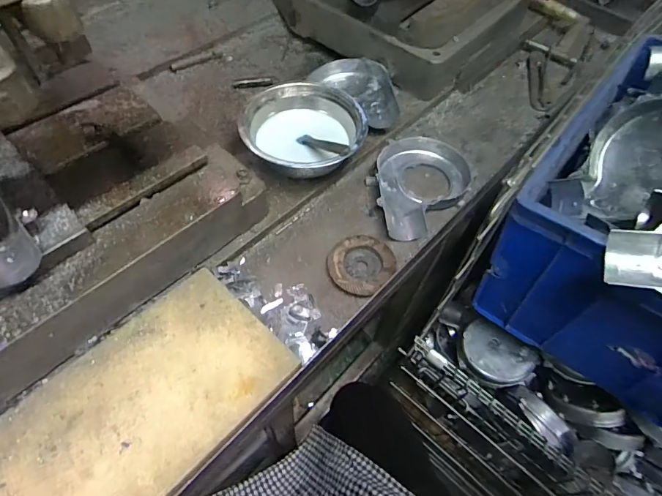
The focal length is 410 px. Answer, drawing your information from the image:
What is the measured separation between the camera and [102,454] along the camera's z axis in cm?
39.6

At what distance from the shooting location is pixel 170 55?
2.631 feet

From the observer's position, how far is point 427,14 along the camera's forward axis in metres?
0.728

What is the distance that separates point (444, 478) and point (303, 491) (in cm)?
49.2

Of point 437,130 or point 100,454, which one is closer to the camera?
point 100,454

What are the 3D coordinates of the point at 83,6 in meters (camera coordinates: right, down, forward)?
(-0.544, -0.531, 0.893)

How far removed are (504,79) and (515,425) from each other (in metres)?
0.690

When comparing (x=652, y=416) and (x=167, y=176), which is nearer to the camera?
(x=167, y=176)

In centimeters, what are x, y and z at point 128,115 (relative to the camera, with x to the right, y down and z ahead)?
(-28.8, -18.8, 57.8)

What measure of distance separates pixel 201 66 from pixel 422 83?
436 millimetres

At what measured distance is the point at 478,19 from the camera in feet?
2.753

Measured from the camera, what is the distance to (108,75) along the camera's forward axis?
2.169 ft

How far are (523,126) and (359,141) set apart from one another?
38.3 centimetres

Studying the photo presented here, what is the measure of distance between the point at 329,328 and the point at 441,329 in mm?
462

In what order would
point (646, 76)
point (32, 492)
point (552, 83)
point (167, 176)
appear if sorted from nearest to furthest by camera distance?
1. point (32, 492)
2. point (167, 176)
3. point (646, 76)
4. point (552, 83)

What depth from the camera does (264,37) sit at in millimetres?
889

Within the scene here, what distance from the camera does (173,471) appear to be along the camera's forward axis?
0.391 m

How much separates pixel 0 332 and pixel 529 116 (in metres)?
0.892

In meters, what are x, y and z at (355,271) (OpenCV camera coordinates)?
(0.035, 0.033, 0.574)

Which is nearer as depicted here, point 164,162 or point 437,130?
point 164,162

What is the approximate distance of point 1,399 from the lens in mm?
429

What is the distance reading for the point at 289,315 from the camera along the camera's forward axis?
53.1 cm

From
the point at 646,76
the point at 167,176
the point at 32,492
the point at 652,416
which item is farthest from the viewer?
the point at 646,76
